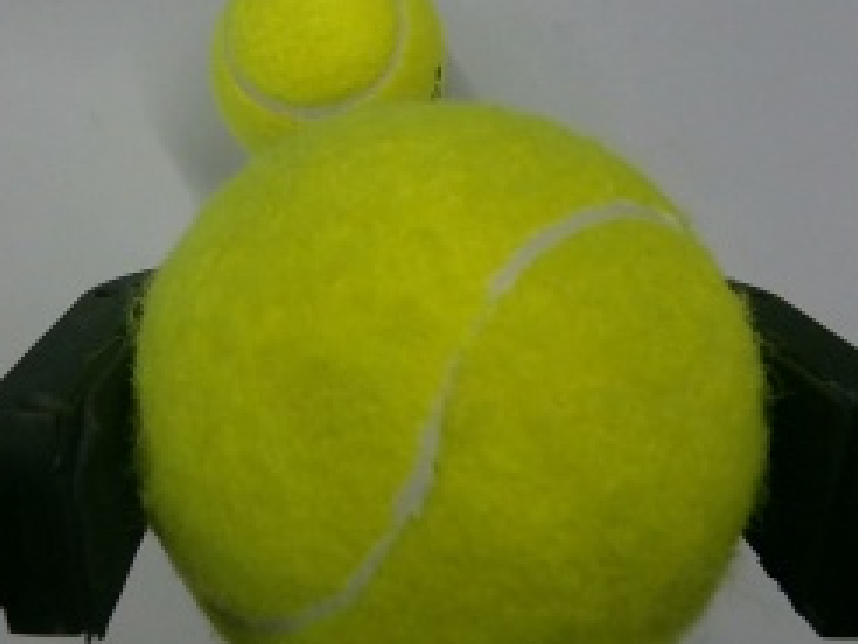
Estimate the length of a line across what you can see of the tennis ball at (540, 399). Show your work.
Real span ≈ 6.0 cm
Edge pixels: (138, 399), (761, 399)
Apparent span = 761 − 138 = 623 px
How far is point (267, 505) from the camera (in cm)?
6.5
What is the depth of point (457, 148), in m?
0.071
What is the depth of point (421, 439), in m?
0.062
